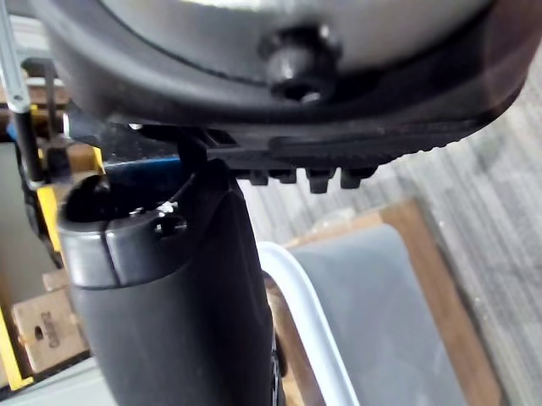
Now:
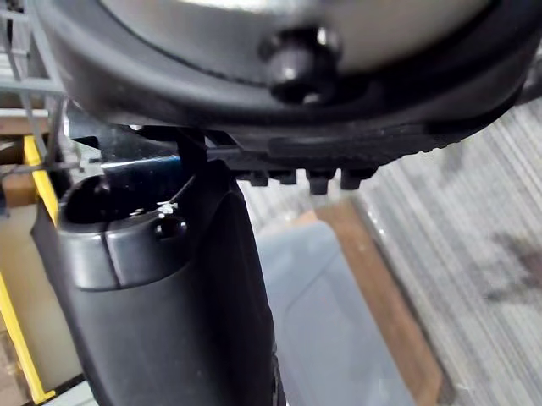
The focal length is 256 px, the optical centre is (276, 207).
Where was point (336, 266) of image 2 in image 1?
[403, 278]
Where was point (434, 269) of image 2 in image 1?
[509, 285]
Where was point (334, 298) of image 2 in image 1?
[401, 313]
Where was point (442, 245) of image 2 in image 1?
[523, 261]
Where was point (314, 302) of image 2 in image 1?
[384, 319]
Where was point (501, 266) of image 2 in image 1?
out of view
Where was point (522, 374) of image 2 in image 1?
out of view
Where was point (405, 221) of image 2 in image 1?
[481, 229]
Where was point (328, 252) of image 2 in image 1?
[396, 262]
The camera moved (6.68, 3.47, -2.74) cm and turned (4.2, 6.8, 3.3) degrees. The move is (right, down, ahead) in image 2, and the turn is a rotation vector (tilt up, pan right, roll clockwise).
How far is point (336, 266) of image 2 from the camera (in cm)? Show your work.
Match in image 1: (403, 278)
Lens distortion: small
Corrected for the turn = (403, 278) rotated by (-4.2, -6.8, -3.3) degrees = (374, 288)
Parallax in x = 374 - 336 = 38 px
Pixels from centre = 374 - 276 = 98 px
Depth = (focal length * move right - pixels from centre * move ahead) / parallax = (256 * 6.68 - 98 * (-2.74)) / 38 = (1710.08 - (-268.52)) / 38 = 1978.6 / 38 = 52.1 cm
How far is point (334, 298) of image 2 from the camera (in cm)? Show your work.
Match in image 1: (401, 313)
Lens distortion: small
Corrected for the turn = (401, 313) rotated by (-4.2, -6.8, -3.3) degrees = (375, 323)
Parallax in x = 375 - 334 = 41 px
Pixels from centre = 375 - 276 = 99 px
Depth = (focal length * move right - pixels from centre * move ahead) / parallax = (256 * 6.68 - 99 * (-2.74)) / 41 = (1710.08 - (-271.26)) / 41 = 1981.34 / 41 = 48.3 cm
